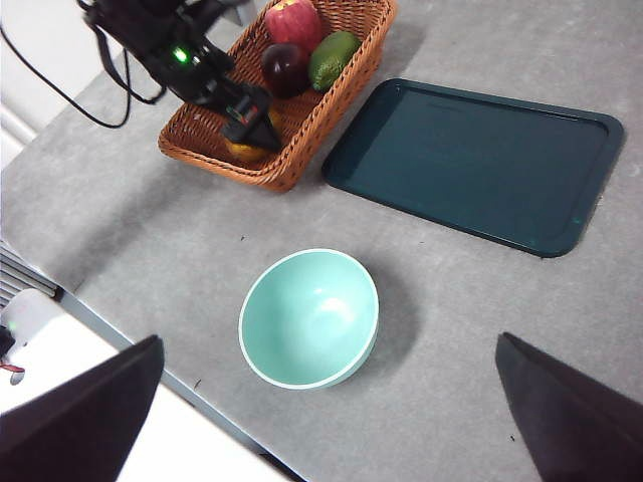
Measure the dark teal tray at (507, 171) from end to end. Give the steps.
Actual size ~ 26.5 cm
Edges: (358, 115), (598, 193)
Size in the image = sqrt((598 - 358)**2 + (193 - 115)**2) = 252 px
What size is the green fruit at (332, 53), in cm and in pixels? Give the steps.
Actual size ~ 7.3 cm
Edges: (312, 84), (348, 32)
Size in the image = sqrt((348 - 312)**2 + (84 - 32)**2) = 63 px
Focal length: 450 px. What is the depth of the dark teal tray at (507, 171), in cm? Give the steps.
Distance from the camera = focal length * actual size / size in the image = 450 * 26.5 / 252 = 47.3 cm
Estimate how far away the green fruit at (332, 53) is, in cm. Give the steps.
Distance from the camera = focal length * actual size / size in the image = 450 * 7.3 / 63 = 52.1 cm
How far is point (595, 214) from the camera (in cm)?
39.1
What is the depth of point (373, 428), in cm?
35.9
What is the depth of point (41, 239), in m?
0.61
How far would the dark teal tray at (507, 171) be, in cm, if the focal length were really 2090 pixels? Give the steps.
Distance from the camera = focal length * actual size / size in the image = 2090 * 26.5 / 252 = 219.8 cm
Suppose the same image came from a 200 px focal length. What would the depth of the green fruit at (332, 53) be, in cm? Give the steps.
Distance from the camera = focal length * actual size / size in the image = 200 * 7.3 / 63 = 23.2 cm
